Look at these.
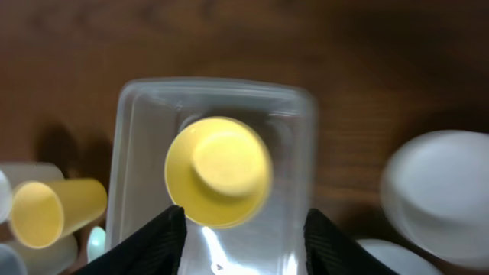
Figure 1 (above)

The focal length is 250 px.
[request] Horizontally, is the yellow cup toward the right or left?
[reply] left
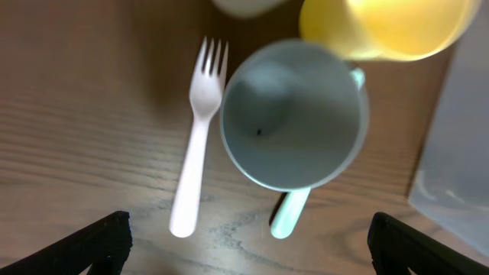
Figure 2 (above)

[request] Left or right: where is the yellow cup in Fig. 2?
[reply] right
